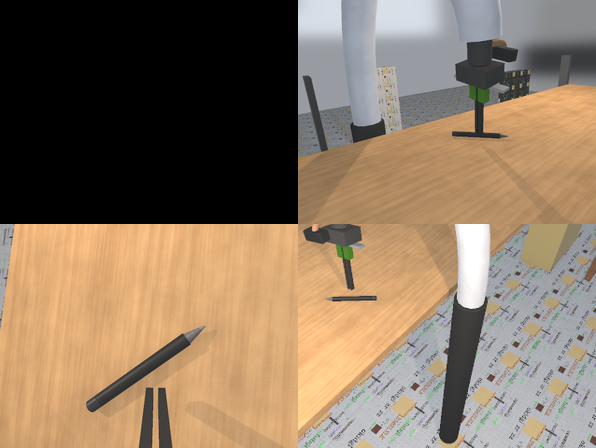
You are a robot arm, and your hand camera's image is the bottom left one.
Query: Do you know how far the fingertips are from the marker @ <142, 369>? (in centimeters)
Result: 2.3 centimeters away.
